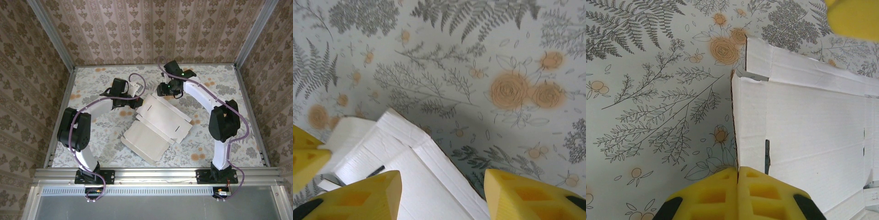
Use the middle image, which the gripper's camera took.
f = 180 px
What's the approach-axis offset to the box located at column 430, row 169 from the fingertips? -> Around 41mm
